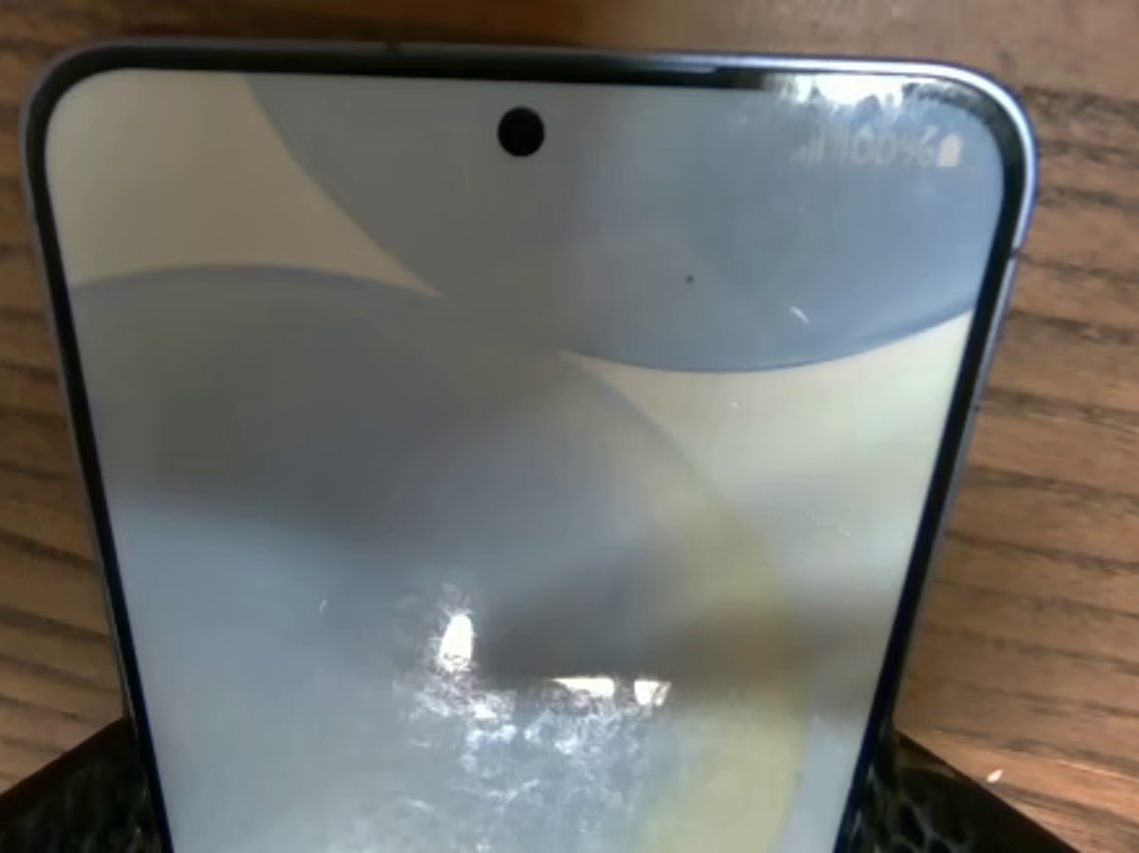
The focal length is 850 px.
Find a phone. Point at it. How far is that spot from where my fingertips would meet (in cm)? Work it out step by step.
Where the fingertips would meet: at (510, 769), depth ≈ 9.5 cm
Phone: at (526, 315), depth ≈ 6.2 cm
Forward = object depth - fingertip depth = 6.2 - 9.5 = -3.3 cm
Right of the fingertips ≈ 0.1 cm
Down from the fingertips ≈ -4.5 cm
Total distance = √(forward² + right² + down²) = √((-3.3)² + 0.1² + (-4.5)²) = 5.6 cm
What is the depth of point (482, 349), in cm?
6.3
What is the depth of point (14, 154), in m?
0.071
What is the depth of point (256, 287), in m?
0.061
